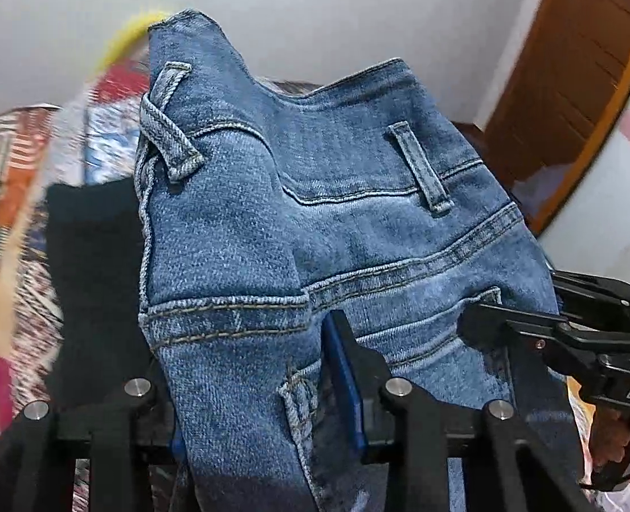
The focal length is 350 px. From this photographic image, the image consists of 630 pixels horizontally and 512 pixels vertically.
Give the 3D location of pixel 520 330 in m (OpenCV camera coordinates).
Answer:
(0.095, 0.035, 0.138)

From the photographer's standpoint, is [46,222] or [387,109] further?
[46,222]

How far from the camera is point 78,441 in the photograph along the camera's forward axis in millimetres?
59

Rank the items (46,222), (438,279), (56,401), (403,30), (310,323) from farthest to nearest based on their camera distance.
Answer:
(403,30), (46,222), (56,401), (438,279), (310,323)

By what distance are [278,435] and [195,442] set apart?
0.025 m

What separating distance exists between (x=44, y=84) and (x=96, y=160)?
3.326 feet

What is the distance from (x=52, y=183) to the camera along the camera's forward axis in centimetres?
37.7

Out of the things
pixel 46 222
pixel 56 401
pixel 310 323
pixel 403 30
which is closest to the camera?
pixel 310 323

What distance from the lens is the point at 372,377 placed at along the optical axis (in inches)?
3.62

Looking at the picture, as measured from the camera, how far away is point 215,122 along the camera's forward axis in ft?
0.359

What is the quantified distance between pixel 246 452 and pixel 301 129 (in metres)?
0.144

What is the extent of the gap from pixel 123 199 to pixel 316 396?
417mm

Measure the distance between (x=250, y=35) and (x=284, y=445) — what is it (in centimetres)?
151.0

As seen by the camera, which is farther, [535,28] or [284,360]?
[535,28]

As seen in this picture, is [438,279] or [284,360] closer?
[284,360]

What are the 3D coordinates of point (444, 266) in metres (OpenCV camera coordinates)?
(0.062, 0.005, 0.159)

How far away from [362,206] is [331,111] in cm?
6.1

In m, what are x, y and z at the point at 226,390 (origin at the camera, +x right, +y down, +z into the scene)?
(-0.022, 0.036, 0.084)

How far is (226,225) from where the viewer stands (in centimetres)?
9.7

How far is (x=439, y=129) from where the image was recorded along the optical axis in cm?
17.1

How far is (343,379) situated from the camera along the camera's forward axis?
0.094 m

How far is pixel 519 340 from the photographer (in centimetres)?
13.8

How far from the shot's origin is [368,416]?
7.8cm
